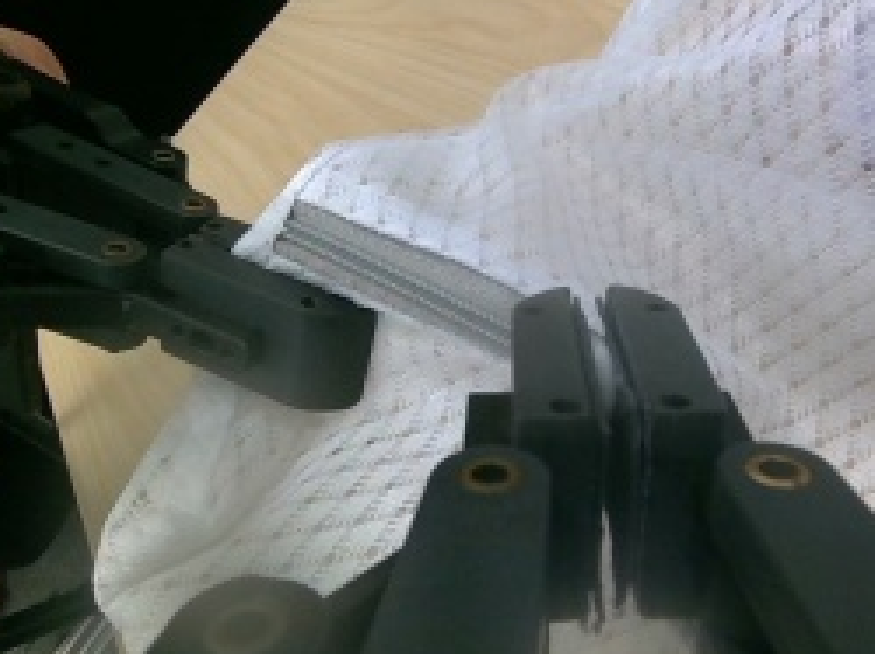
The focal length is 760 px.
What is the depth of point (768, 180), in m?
0.17
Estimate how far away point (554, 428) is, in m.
0.07
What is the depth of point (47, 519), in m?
1.16
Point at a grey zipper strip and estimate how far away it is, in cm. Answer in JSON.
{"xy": [397, 278], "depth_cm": 13.3}
